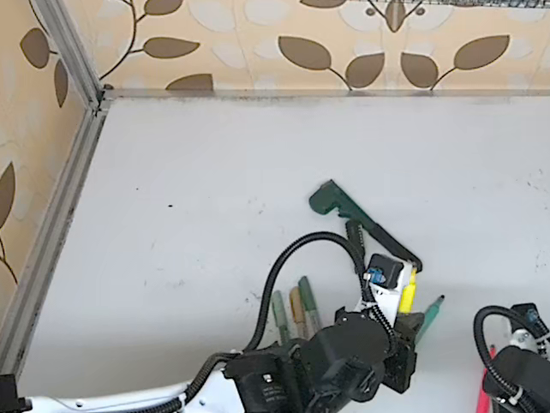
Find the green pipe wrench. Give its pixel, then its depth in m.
(330, 198), 1.055 m
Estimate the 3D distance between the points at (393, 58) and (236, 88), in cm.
32.0
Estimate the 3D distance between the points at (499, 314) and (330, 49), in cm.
66.1
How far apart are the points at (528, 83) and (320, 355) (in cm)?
84.0
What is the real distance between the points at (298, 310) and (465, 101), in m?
0.53
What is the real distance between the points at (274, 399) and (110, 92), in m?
0.88
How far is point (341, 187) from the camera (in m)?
1.08
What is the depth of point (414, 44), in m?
1.17
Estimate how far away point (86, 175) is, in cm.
112.5
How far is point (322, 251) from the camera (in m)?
0.72
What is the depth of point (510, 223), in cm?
104.3
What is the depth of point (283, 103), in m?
1.22
